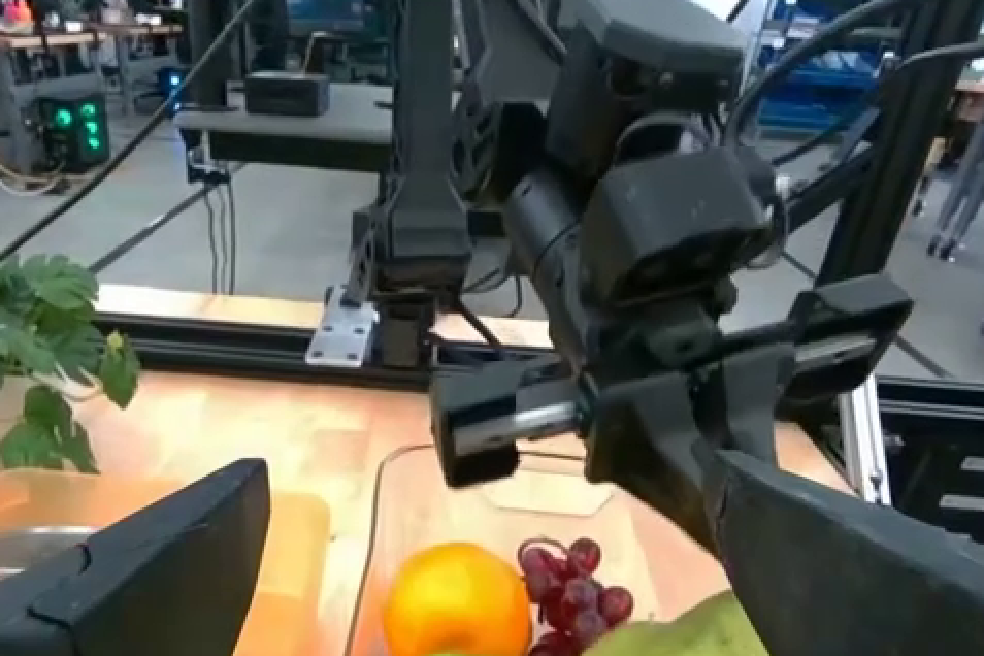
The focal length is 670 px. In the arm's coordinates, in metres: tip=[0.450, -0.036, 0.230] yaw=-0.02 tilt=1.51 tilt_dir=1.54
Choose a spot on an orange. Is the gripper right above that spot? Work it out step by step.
Orange: pixel (454, 599)
Spot straight below the gripper: below the picture
Gap right in the picture ≈ 0.016 m
Gap up in the picture ≈ 0.140 m
Picture right, in the arm's axes = (cos(yaw), sin(yaw)) = (cos(-0.02), sin(-0.02)) = (1.000, -0.020)
Picture up, in the arm's axes = (-sin(yaw), cos(yaw)) = (0.020, 1.000)
Move = gap right × picture right + gap up × picture up = 0.016 × (1.000, -0.020) + 0.140 × (0.020, 1.000) = (0.019, 0.140) m
Goal = tip + move = (0.450, -0.036) + (0.019, 0.140) = (0.469, 0.104) m
Distance to move = √(0.019² + 0.140²) = 0.141 m
Lined up (within 0.02 m)? 0.141 ≥ 0.02, so no
